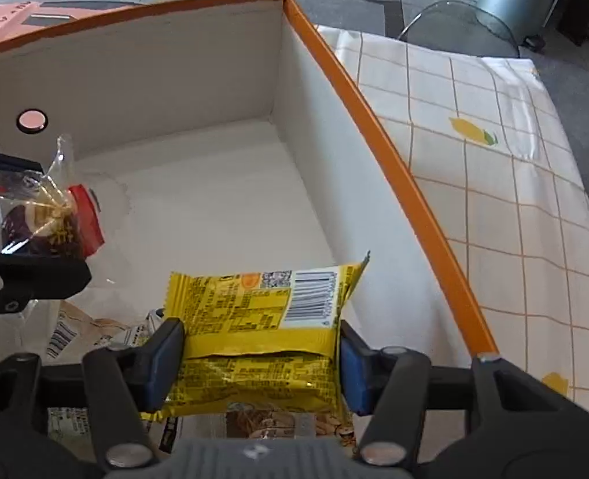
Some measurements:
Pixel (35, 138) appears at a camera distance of 259 mm.
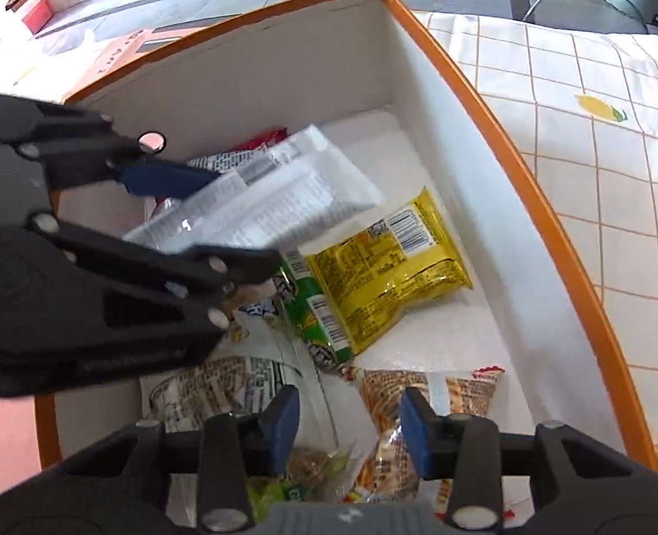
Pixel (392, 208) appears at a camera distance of 274 mm.
